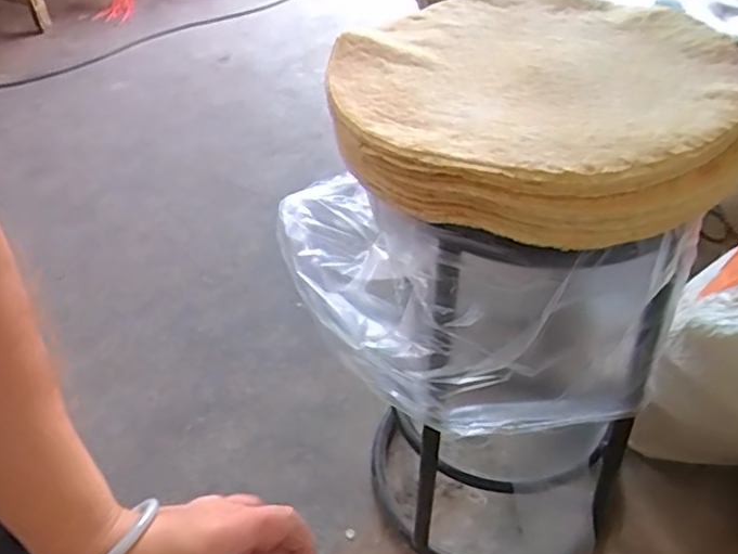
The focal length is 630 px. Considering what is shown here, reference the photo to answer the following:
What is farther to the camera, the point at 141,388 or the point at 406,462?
the point at 141,388

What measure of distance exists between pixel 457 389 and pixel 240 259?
0.86 meters

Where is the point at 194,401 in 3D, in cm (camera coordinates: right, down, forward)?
(-31.1, 22.2, 113.4)

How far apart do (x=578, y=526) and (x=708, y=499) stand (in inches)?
10.29

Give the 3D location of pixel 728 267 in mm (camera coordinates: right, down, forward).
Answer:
(424, -11, 739)

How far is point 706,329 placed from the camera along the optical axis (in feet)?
2.17

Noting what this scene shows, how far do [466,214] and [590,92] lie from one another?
0.19 m

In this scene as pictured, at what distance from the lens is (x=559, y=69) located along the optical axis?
580 millimetres

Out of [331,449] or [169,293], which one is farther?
[169,293]

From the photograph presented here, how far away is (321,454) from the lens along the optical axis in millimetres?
1052

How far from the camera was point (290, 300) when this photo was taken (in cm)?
127.4

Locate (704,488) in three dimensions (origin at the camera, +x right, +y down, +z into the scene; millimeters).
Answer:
(555, 349, 1040)

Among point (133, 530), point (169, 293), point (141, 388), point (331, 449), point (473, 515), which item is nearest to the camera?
point (133, 530)

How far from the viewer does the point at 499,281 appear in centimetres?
53.8

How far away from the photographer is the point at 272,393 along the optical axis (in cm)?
115.0

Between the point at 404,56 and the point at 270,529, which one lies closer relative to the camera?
the point at 270,529

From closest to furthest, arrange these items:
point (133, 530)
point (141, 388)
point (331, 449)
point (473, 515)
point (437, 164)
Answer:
1. point (133, 530)
2. point (437, 164)
3. point (473, 515)
4. point (331, 449)
5. point (141, 388)

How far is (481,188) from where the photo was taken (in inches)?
18.00

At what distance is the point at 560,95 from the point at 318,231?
1.004 feet

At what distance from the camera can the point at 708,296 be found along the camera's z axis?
71.8 cm

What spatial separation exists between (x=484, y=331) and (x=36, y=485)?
369 millimetres

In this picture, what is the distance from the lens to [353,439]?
1061 millimetres

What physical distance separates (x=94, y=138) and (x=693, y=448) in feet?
6.30
